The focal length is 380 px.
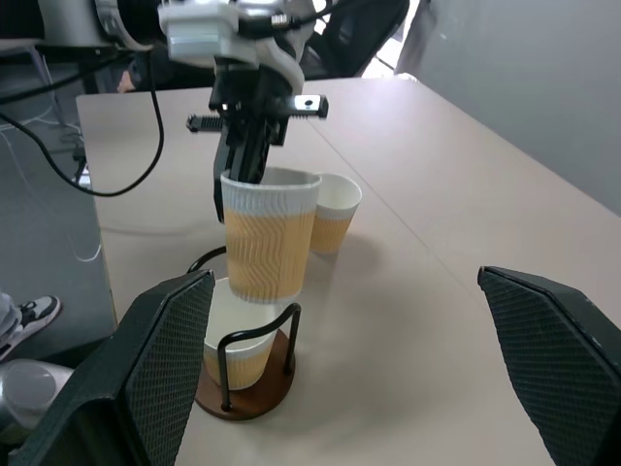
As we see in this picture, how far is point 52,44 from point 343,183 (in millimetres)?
322

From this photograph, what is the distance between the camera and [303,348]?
39.8cm

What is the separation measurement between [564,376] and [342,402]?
0.32m

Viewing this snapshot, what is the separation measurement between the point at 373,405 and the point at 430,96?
2.712ft

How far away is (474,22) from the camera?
1.05 metres

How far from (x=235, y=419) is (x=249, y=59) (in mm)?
289

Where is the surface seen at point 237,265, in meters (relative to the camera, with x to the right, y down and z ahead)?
(-0.048, 0.023, 0.268)

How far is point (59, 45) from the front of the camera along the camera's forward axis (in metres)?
0.29

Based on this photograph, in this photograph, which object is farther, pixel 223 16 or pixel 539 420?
pixel 223 16

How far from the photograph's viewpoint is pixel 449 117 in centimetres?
89.3

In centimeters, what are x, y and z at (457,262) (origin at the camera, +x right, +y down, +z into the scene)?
(21.3, 4.1, 53.5)

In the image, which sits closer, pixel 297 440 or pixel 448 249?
pixel 297 440

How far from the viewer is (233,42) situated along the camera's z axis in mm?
219

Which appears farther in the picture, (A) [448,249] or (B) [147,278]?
(A) [448,249]

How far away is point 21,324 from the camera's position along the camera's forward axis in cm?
106.9

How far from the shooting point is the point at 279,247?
25.9cm

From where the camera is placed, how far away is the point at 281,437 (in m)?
0.33
